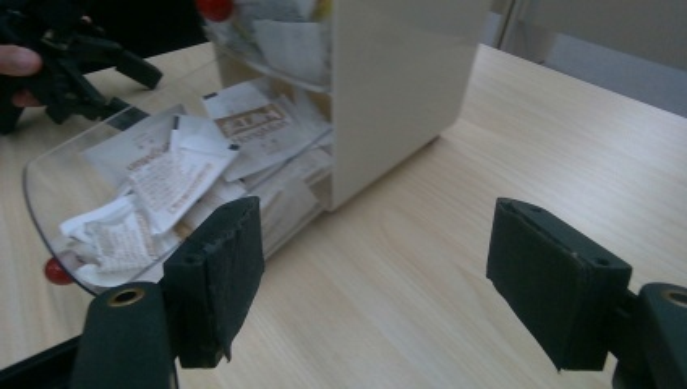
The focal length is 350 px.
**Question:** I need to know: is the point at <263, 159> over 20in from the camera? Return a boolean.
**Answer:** False

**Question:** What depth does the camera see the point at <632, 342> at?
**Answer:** 2.5in.

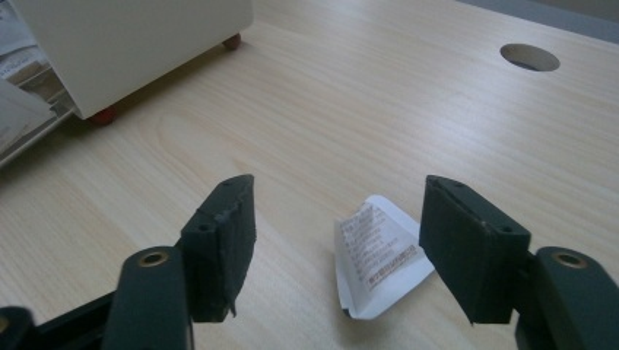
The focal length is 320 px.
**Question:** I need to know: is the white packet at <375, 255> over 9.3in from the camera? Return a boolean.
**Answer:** False

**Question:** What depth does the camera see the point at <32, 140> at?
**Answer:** 6.7in.

